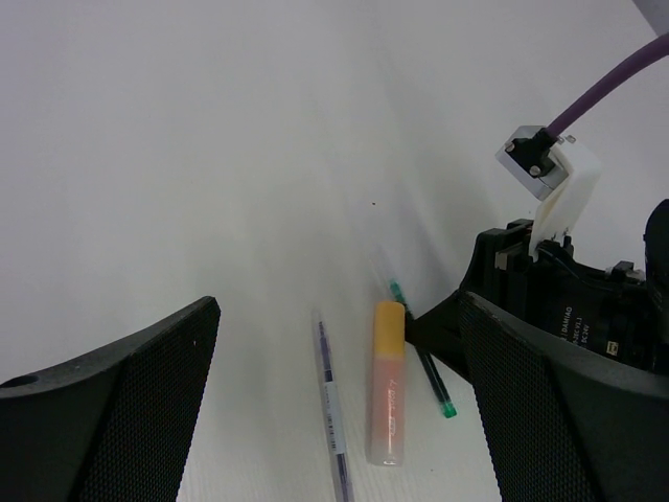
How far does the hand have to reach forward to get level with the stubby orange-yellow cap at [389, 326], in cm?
8 cm forward.

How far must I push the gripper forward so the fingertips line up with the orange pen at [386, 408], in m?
Looks like 0.02 m.

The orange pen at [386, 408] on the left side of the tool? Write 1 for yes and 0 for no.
0

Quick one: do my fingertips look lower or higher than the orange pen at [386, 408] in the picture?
The fingertips are higher in the picture.

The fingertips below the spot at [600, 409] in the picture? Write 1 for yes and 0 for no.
0.

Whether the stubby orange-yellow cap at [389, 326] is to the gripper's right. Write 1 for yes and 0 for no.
1

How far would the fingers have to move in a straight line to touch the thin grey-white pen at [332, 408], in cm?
Around 17 cm to the thin grey-white pen at [332, 408].

